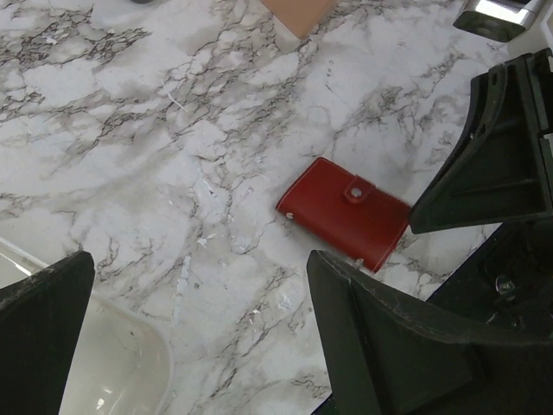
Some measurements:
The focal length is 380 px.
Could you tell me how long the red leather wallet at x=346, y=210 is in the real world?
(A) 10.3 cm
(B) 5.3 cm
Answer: A
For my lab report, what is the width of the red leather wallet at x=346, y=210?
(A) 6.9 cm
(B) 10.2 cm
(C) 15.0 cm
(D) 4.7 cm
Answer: A
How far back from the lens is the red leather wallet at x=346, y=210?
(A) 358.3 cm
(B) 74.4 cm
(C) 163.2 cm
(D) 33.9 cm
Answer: D
